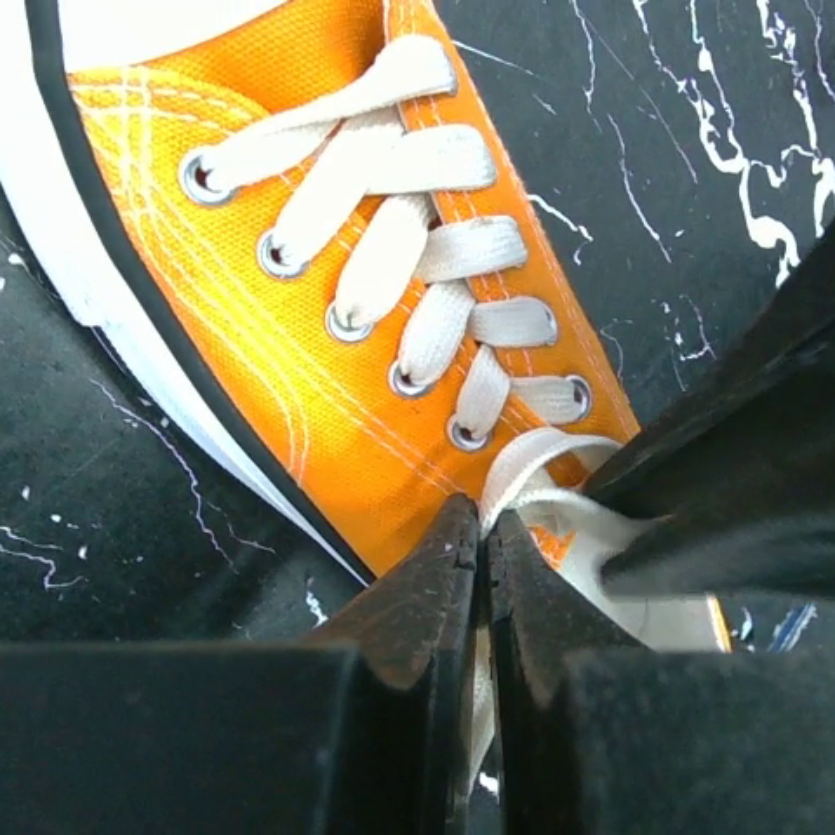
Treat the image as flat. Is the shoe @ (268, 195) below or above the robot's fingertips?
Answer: above
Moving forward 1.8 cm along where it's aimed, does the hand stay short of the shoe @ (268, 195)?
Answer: yep
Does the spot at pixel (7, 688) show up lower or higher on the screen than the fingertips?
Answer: lower
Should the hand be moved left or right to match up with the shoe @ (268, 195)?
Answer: left
